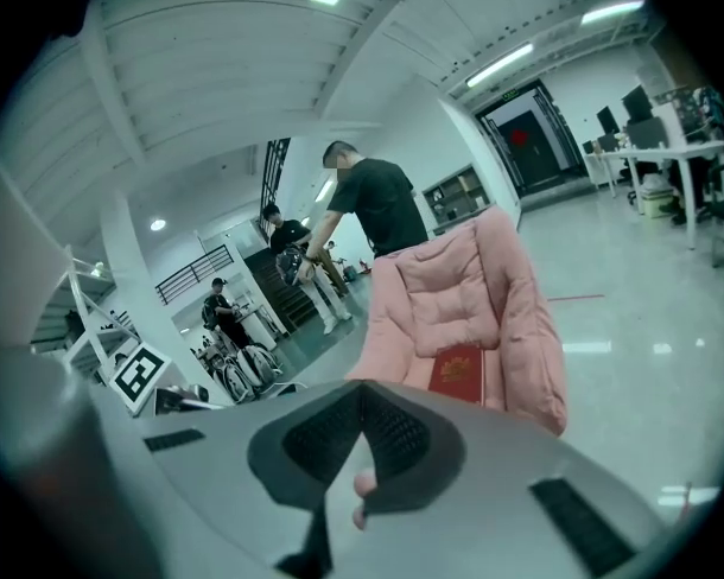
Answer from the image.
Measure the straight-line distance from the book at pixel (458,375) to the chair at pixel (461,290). 12.8 inches.
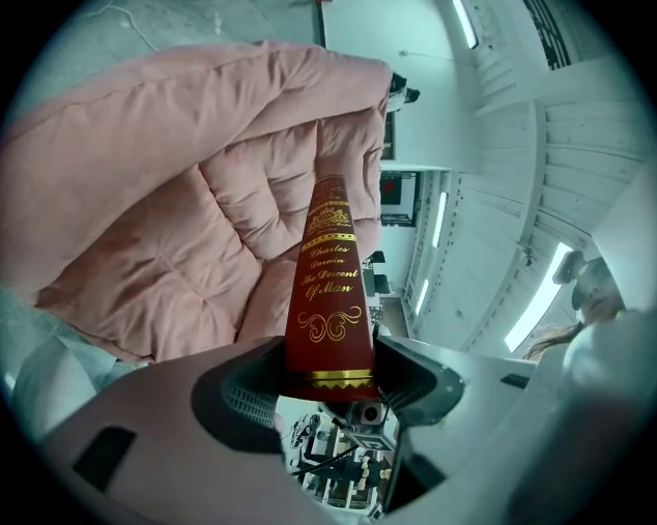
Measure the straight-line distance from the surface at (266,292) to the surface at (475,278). 124.4 inches.
